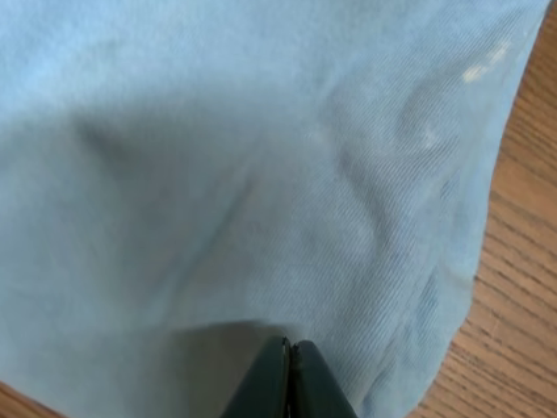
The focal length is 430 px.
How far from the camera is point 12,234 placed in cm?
15.3

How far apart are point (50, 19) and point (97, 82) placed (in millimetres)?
30

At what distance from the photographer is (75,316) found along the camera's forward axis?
153 millimetres

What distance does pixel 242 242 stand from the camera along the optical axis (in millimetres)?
151

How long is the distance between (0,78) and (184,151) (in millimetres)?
72

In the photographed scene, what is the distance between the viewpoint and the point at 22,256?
15.3 cm

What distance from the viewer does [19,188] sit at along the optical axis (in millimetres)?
154

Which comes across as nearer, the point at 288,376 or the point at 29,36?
the point at 288,376

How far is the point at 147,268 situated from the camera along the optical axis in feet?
0.51

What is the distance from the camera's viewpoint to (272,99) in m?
0.16

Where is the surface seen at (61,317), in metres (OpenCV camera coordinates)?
(-0.076, 0.038, 0.152)

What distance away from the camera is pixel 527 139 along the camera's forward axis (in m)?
0.19

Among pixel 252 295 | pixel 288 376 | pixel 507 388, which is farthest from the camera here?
pixel 507 388

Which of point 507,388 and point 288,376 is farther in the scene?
point 507,388

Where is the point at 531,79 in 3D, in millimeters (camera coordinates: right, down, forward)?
(117, -60, 191)

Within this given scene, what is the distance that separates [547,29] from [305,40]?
12.3cm

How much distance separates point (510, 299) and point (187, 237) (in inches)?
5.39

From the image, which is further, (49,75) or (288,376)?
(49,75)

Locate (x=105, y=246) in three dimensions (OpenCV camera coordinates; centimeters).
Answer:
(-6.2, 1.3, 15.5)

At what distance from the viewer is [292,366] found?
0.268 ft

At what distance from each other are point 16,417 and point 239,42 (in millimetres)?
168

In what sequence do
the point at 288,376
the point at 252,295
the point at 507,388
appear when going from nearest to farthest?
the point at 288,376, the point at 252,295, the point at 507,388

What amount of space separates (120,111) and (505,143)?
0.16 m
